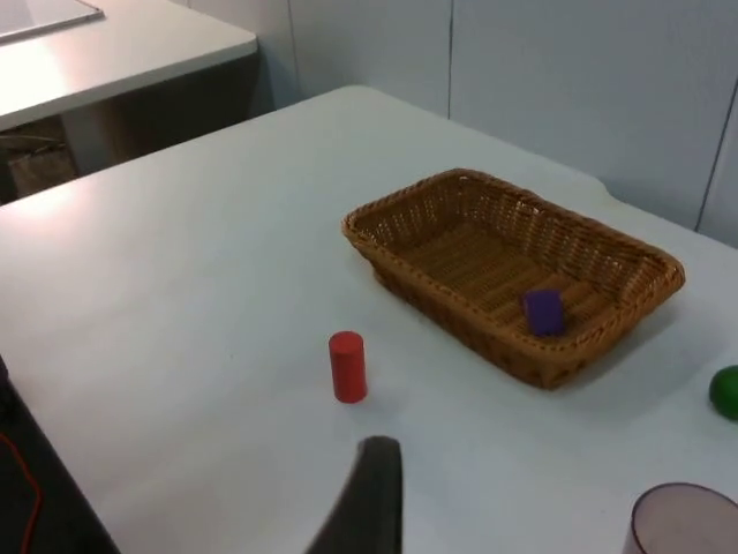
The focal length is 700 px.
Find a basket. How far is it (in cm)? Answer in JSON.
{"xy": [462, 241], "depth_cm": 78.7}
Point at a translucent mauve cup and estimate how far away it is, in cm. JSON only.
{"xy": [680, 518], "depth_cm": 42.5}
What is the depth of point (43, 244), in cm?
82.6
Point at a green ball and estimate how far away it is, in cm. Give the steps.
Pixel: (723, 386)
Edges: (723, 369), (723, 416)
Apparent size = 416 − 369 = 47 px
Actual size ≈ 3.7 cm
Distance from the camera = focal length × actual size / apparent size = 700 × 3.7 / 47 = 55.1 cm
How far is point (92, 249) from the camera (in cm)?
81.2
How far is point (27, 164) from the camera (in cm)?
240.0
